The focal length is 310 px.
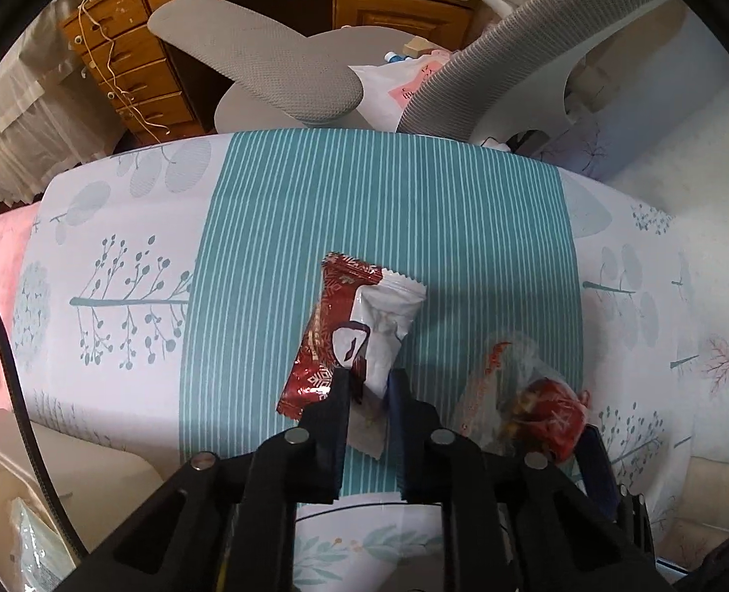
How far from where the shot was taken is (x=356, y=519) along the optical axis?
0.406ft

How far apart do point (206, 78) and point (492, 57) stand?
1107 millimetres

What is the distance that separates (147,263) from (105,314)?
1.73 inches

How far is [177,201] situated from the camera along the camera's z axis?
154mm

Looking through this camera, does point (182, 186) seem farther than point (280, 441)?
Yes

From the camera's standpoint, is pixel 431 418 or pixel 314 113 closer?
pixel 431 418

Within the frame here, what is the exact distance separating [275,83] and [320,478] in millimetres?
211

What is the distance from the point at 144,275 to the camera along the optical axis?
0.467ft

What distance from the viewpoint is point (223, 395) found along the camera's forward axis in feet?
0.436

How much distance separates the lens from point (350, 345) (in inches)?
4.90

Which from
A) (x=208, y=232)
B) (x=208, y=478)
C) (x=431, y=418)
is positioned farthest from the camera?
(x=208, y=232)

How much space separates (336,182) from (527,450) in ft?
0.574

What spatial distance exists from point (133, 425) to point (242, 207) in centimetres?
14.0

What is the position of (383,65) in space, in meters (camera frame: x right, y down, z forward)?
(0.034, -0.410, 0.428)

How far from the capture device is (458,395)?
0.142 m

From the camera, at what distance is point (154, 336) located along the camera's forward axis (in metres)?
0.136

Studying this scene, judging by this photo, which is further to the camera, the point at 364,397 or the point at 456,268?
the point at 456,268

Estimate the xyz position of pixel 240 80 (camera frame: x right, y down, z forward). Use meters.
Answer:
(-0.082, -0.144, 0.153)

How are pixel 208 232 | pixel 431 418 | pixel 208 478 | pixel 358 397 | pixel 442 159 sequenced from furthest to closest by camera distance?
pixel 442 159
pixel 208 232
pixel 358 397
pixel 431 418
pixel 208 478

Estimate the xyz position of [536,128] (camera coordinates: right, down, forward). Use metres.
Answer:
(0.175, -0.171, 0.240)

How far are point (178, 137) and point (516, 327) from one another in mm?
1271

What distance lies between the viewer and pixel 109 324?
0.440 feet

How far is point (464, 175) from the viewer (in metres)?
0.171
